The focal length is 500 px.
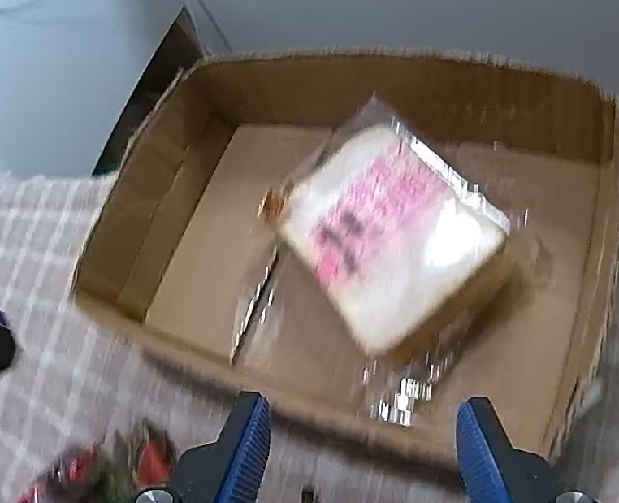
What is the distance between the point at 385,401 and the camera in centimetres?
22.5

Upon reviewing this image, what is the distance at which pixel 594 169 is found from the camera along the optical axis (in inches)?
8.87

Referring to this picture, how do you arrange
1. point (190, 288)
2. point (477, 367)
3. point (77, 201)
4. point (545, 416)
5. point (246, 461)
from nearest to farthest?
point (246, 461) → point (545, 416) → point (477, 367) → point (190, 288) → point (77, 201)

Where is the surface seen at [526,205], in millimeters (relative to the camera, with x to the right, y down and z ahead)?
(109, -24, 235)

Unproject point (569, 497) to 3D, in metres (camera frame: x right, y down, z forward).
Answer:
(0.044, 0.042, 0.070)

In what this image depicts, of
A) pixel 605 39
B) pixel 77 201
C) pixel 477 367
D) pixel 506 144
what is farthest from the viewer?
pixel 605 39

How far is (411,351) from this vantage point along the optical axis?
0.208 metres

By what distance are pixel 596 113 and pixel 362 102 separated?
0.420 feet

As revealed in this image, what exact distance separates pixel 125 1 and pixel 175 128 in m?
0.483

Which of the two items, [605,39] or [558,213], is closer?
[558,213]

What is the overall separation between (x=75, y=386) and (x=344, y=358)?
0.203 m

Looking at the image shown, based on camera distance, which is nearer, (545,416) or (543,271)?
(545,416)

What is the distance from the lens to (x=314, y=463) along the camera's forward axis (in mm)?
232

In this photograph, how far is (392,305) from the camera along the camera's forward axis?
0.679 ft

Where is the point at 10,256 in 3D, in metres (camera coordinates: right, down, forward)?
(-0.290, 0.001, 0.422)

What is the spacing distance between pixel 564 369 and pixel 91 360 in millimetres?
295

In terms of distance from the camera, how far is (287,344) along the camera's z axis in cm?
25.9

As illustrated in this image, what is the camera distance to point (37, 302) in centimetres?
37.4

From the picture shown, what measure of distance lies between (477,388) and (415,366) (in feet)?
0.101

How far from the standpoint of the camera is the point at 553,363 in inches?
7.86

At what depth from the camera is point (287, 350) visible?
25.8cm

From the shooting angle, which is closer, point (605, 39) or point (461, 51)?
point (605, 39)

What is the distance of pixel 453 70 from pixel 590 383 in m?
0.159
